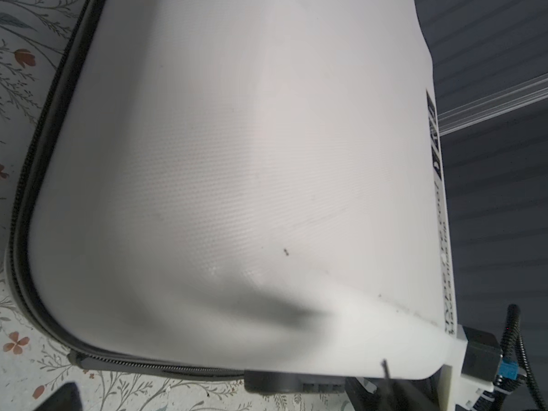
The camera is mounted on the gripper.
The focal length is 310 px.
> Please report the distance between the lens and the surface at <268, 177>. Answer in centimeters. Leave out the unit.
9.4
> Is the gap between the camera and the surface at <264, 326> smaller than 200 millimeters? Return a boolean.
True
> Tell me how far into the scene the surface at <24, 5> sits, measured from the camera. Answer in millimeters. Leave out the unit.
244
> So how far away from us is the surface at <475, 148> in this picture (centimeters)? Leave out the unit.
80.8
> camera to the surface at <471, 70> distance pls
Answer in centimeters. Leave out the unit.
71.4
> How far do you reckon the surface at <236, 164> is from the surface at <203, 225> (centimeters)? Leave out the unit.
1.9
